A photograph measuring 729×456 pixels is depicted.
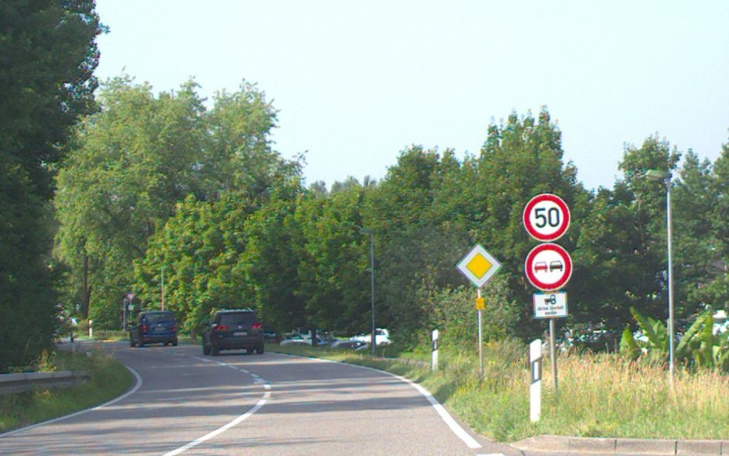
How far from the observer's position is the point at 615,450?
79.3 ft

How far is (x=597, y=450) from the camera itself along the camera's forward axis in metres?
24.4

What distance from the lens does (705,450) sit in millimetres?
23218

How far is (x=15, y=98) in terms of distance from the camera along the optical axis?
72847mm

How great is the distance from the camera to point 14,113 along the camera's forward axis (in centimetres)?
6791
